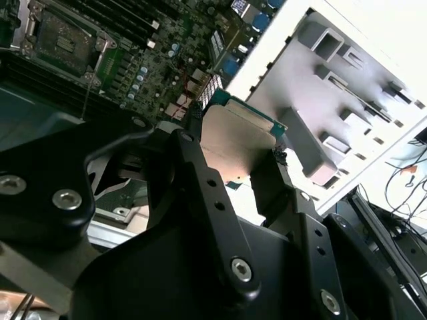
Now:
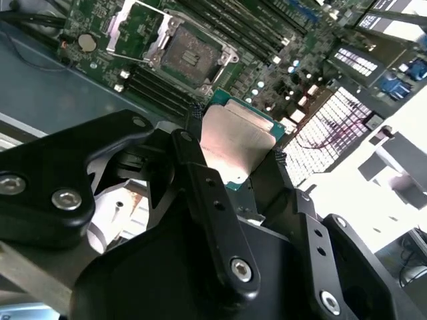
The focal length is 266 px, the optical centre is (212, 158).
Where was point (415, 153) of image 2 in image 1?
[304, 134]
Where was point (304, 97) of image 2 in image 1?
[191, 82]
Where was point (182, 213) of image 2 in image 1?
on the gripper
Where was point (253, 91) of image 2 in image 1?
[137, 77]
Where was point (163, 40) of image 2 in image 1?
[29, 25]
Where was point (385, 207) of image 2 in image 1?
[304, 187]
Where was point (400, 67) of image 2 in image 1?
[239, 48]
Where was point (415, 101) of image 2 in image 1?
[236, 82]
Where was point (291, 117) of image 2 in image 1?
[177, 102]
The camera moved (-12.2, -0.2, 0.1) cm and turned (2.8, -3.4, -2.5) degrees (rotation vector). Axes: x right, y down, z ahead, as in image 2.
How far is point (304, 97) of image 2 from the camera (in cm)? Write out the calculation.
In image 1: (191, 82)
Lens distortion: small
Corrected for the turn = (191, 82) rotated by (-2.8, 3.4, 2.5) degrees = (210, 96)
Disparity in x = 210 - 304 = -94 px
Pixels from centre = 210 - 212 = -2 px
Depth = (focal length * move right - pixels from centre * move ahead) / disparity = (266 * (-12.2) - (-2) * 0.1) / (-94) = (-3245.2 - (-0.2)) / (-94) = -3245 / (-94) = 34.5 cm
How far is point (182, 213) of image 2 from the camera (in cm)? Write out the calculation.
In image 1: it moves with the camera, so can't triangulate
Depth ~ 8.1 cm
